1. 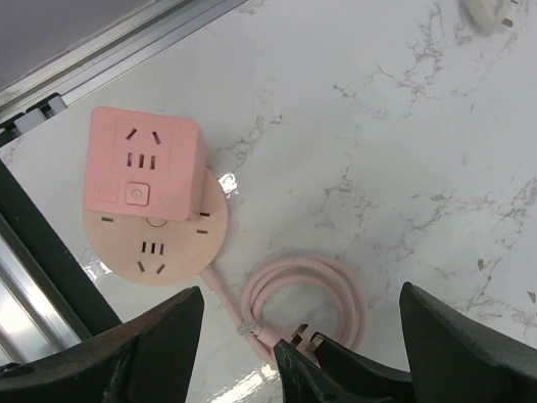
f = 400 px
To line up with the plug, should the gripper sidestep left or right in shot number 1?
Left.

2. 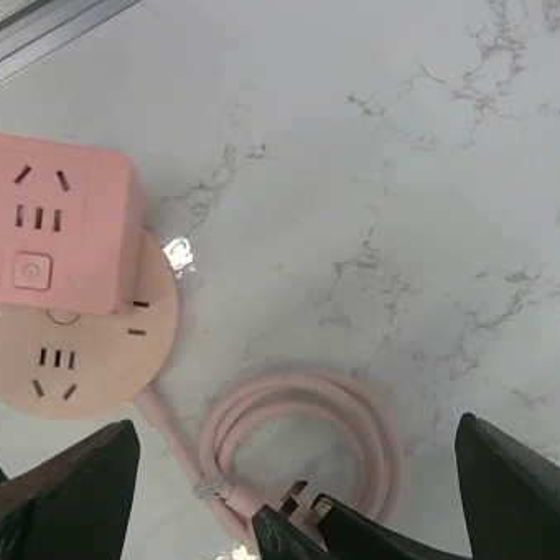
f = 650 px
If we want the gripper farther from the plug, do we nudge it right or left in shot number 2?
Right.

